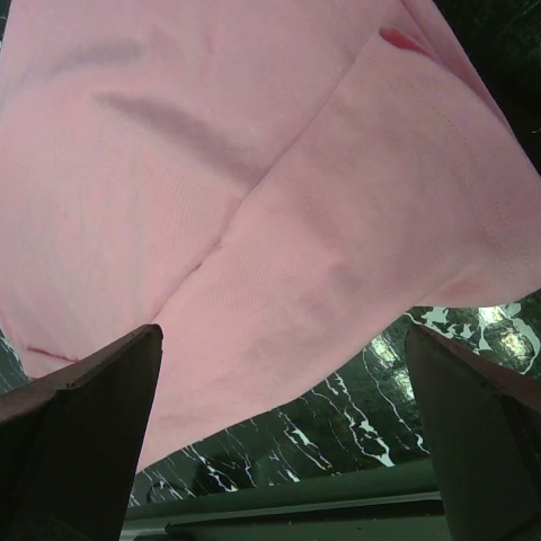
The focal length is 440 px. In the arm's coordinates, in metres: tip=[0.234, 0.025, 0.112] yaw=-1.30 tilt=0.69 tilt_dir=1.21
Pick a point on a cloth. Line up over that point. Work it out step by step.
Cloth: pixel (260, 203)
Where the gripper would land: (380, 246)
Offset right in the picture ≈ -0.074 m
Offset up in the picture ≈ 0.008 m
Picture right, in the arm's axes = (cos(yaw), sin(yaw)) = (cos(-1.30), sin(-1.30)) = (0.267, -0.964)
Picture up, in the arm's axes = (-sin(yaw), cos(yaw)) = (0.964, 0.267)
Move = offset right × picture right + offset up × picture up = -0.074 × (0.267, -0.964) + 0.008 × (0.964, 0.267) = (-0.012, 0.073) m
Target = tip + move = (0.234, 0.025) + (-0.012, 0.073) = (0.222, 0.098) m
Distance to move = √((-0.012)² + 0.073²) = 0.074 m
Already lined up (within 0.02 m)? 0.074 ≥ 0.02, so no
